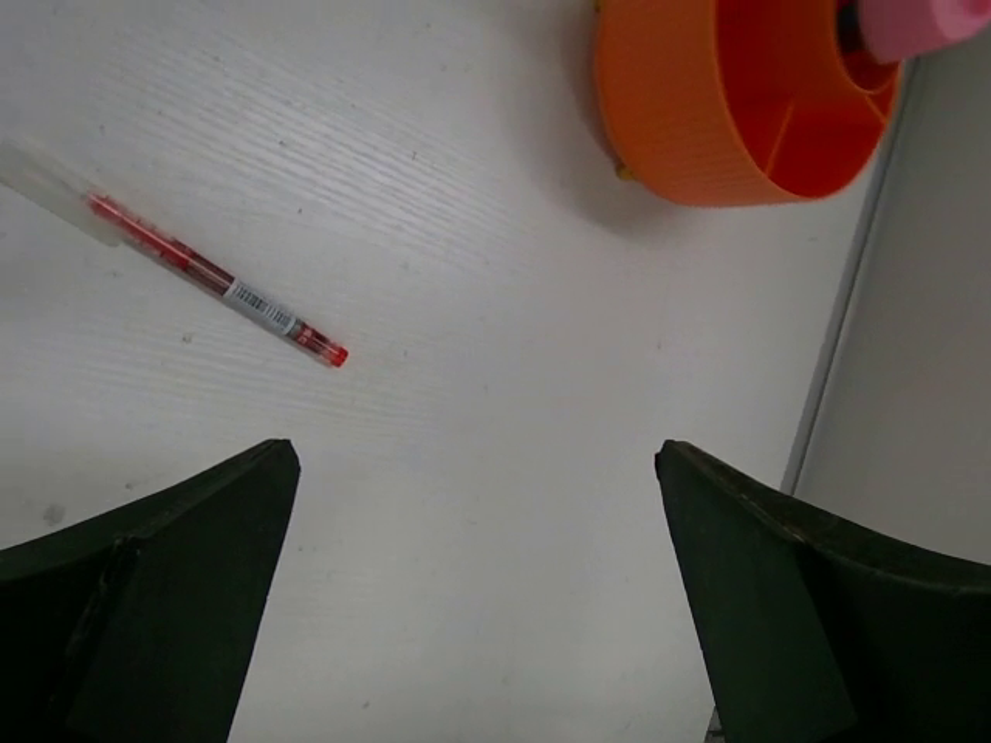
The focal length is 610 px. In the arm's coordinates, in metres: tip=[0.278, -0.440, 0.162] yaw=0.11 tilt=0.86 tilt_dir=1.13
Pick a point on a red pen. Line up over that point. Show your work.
Red pen: at (42, 181)
Spot straight below the gripper: (313, 364)
Offset right in the image ≈ -0.091 m
Offset up in the image ≈ 0.074 m
Image right, in the arm's axes = (cos(yaw), sin(yaw)) = (cos(0.11), sin(0.11)) = (0.994, 0.110)
Image up, in the arm's axes = (-sin(yaw), cos(yaw)) = (-0.110, 0.994)
Move = offset right × image right + offset up × image up = -0.091 × (0.994, 0.110) + 0.074 × (-0.110, 0.994) = (-0.099, 0.064) m
Target = tip + move = (0.278, -0.440) + (-0.099, 0.064) = (0.179, -0.376) m
Distance to move = √((-0.099)² + 0.064²) = 0.118 m
Lined up before moving (within 0.02 m)? 0.118 ≥ 0.02, so no
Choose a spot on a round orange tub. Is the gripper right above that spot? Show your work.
Round orange tub: at (689, 127)
Spot straight below the gripper: (313, 364)
Offset right in the image ≈ 0.154 m
Offset up in the image ≈ 0.105 m
Image right, in the arm's axes = (cos(yaw), sin(yaw)) = (cos(0.11), sin(0.11)) = (0.994, 0.110)
Image up, in the arm's axes = (-sin(yaw), cos(yaw)) = (-0.110, 0.994)
Move = offset right × image right + offset up × image up = 0.154 × (0.994, 0.110) + 0.105 × (-0.110, 0.994) = (0.142, 0.121) m
Target = tip + move = (0.278, -0.440) + (0.142, 0.121) = (0.420, -0.319) m
Distance to move = √(0.142² + 0.121²) = 0.187 m
Lined up (within 0.02 m)? 0.187 ≥ 0.02, so no
